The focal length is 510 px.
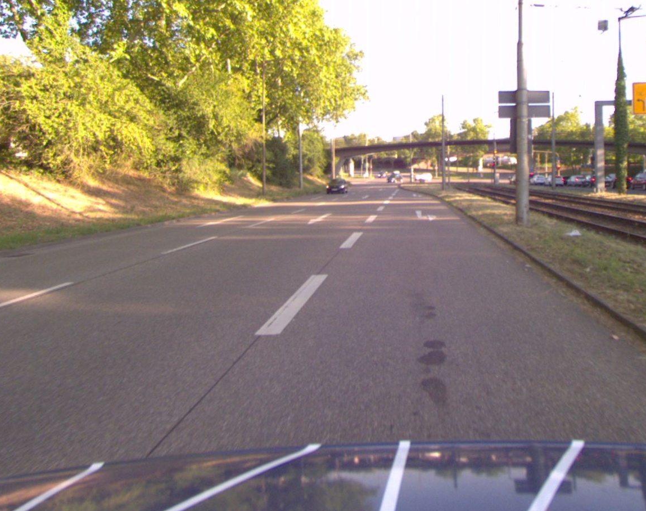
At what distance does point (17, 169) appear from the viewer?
72.7ft

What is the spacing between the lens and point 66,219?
19110 mm

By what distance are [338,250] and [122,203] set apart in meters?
14.6

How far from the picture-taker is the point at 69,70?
2112 centimetres

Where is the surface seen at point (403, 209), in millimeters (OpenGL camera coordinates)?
(3893, 2161, -23467)

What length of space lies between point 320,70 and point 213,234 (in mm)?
33078

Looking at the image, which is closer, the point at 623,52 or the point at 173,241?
the point at 173,241

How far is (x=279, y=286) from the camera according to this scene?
324 inches

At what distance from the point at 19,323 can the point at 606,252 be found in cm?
877

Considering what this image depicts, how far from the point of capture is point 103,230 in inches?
669

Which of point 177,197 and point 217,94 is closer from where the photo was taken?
point 177,197

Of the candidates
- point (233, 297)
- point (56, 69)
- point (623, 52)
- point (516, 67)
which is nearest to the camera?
point (233, 297)

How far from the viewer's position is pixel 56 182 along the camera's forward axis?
891 inches

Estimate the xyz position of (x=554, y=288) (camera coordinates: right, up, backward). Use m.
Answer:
(3.19, -0.46, -6.72)

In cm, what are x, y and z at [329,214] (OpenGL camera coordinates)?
(46, 182, -2229)

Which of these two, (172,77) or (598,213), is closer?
(598,213)

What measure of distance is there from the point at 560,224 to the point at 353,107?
6135 centimetres

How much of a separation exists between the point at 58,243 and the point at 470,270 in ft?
36.5

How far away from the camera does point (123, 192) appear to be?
25305mm

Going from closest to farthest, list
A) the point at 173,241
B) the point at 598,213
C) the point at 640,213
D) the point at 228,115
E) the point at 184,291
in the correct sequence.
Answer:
the point at 184,291 → the point at 173,241 → the point at 640,213 → the point at 598,213 → the point at 228,115

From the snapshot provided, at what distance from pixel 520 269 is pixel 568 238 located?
3.10 metres

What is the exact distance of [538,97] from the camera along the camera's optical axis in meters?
12.3

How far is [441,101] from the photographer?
134 feet
